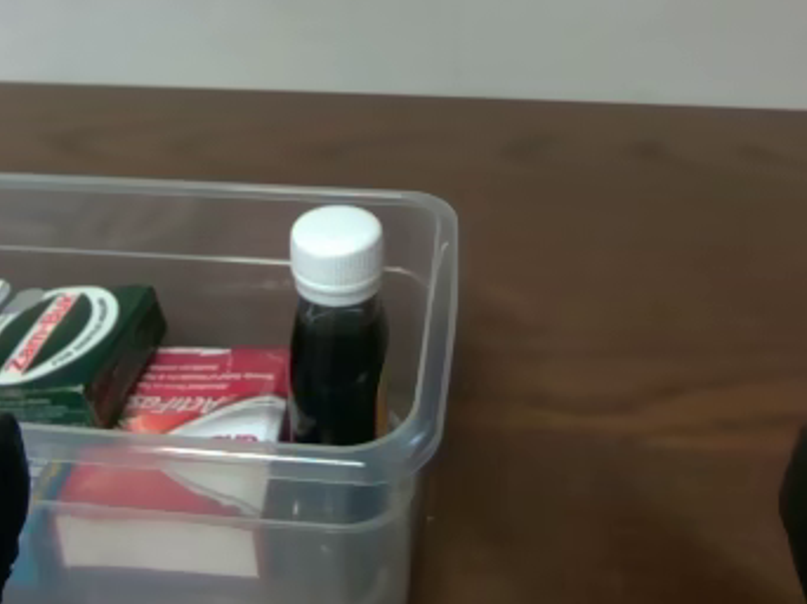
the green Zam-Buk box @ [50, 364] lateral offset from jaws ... Left by 5 inches.
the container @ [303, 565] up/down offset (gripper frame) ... Down by 5 inches.
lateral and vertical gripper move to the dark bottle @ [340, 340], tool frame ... Left by 1 inch; down by 3 inches.
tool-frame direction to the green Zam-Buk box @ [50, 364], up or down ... Down.
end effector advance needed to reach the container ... 4 inches.
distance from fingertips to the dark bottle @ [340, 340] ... 6 inches.
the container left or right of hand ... Left.
